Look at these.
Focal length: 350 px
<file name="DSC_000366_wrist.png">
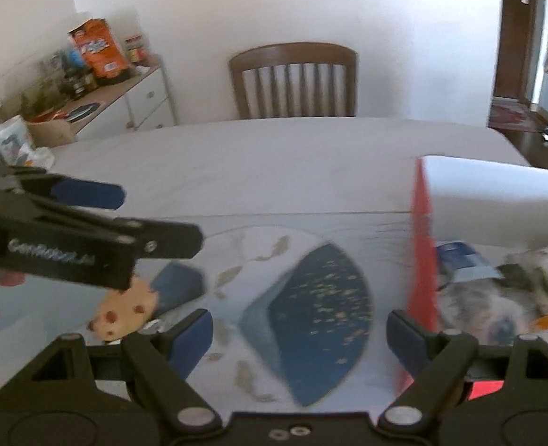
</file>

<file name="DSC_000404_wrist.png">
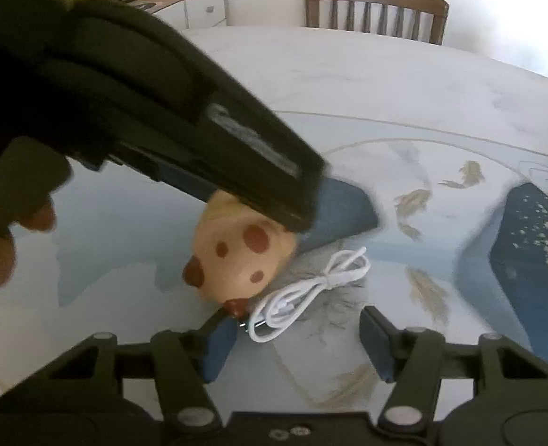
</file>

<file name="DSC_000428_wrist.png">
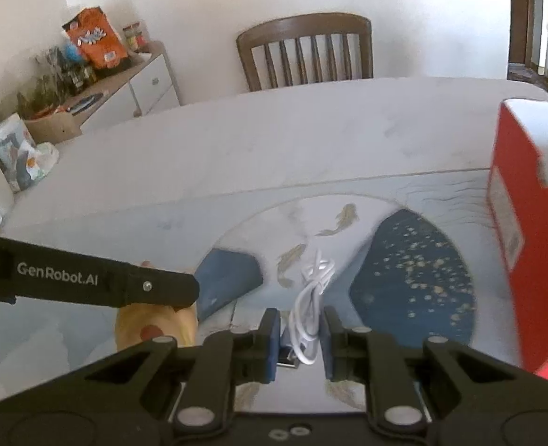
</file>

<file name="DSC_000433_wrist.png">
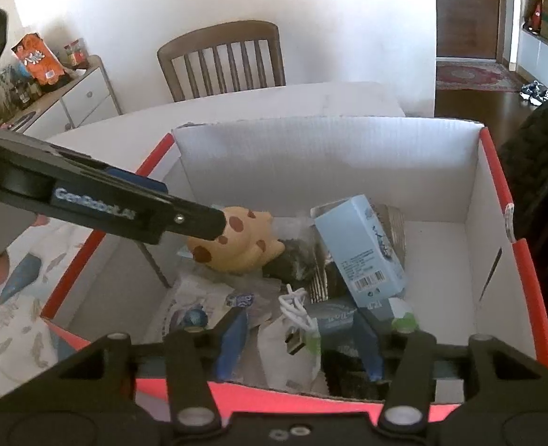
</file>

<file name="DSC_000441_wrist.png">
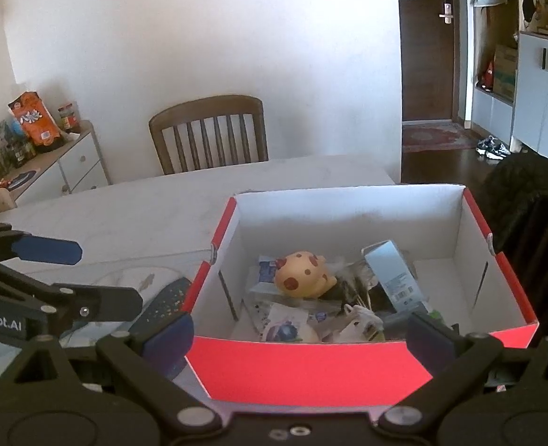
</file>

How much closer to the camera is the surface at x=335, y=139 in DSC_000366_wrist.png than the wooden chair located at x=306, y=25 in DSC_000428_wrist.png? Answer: 44.1 cm
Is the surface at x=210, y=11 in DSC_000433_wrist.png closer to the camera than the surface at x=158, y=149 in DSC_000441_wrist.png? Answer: yes
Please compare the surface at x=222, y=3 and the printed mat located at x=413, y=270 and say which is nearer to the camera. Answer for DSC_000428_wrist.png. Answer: the printed mat located at x=413, y=270
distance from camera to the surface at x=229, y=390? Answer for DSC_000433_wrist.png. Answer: 13.3 cm
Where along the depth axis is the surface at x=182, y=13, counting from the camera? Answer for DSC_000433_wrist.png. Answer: 108.9 cm
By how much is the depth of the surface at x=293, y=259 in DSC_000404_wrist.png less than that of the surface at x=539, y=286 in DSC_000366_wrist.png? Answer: 8.0 cm
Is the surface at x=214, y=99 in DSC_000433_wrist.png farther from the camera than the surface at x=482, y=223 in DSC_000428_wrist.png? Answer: yes
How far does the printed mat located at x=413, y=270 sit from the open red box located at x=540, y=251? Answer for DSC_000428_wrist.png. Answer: 11.3 cm
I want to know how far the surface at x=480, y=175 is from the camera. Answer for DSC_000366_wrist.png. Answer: 31.4 cm
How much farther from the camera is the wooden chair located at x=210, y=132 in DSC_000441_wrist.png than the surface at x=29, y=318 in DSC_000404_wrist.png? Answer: 120.3 cm
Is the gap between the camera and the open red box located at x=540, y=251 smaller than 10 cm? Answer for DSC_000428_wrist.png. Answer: no
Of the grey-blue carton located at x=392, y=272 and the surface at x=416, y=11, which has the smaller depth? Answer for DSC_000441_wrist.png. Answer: the grey-blue carton located at x=392, y=272
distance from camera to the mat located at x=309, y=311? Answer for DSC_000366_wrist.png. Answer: 33.6 cm
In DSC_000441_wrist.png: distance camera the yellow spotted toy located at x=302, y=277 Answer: 31.9 cm
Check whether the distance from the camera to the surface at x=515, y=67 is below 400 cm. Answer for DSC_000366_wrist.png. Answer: yes
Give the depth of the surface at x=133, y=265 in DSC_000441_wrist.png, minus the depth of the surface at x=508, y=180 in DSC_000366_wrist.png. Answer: 21.5 cm
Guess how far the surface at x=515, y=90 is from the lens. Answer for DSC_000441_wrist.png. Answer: 196.2 cm
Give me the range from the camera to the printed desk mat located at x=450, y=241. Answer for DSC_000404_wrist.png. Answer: 20.0 cm
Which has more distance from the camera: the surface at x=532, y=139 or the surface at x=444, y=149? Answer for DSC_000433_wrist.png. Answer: the surface at x=532, y=139
